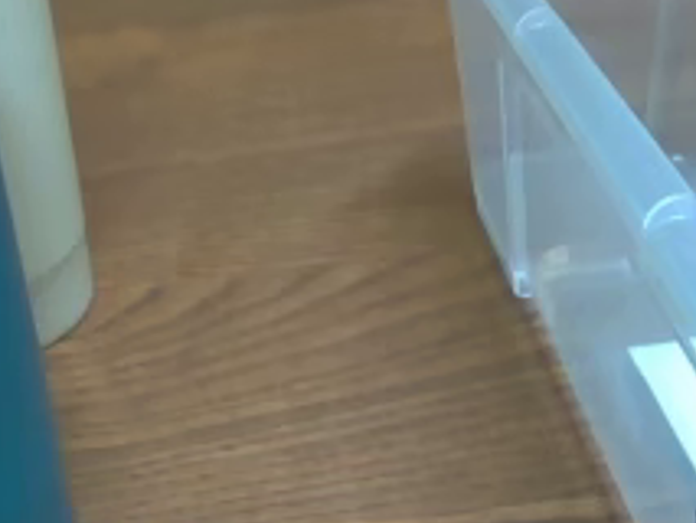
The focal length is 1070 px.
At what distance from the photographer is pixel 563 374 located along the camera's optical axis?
0.350m

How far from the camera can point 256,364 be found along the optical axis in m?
0.363

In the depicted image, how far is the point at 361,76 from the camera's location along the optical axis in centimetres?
52.7

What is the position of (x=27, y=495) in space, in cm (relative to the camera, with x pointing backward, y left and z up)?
(-27.0, 8.3, -6.0)

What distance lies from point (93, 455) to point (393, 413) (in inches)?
3.73

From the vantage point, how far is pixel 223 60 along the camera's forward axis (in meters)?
0.555

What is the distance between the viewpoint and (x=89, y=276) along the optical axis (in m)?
0.395

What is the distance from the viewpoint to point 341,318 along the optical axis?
0.379 metres

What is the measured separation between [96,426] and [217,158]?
165mm

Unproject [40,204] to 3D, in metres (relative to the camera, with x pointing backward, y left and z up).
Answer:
(-0.348, 0.104, 0.019)

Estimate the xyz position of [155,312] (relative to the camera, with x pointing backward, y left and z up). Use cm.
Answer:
(-38.9, 7.2, -1.8)

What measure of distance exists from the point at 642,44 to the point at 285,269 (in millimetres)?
151

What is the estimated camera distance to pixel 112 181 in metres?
0.465

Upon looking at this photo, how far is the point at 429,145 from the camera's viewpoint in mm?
469

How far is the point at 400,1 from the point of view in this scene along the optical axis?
23.47 inches
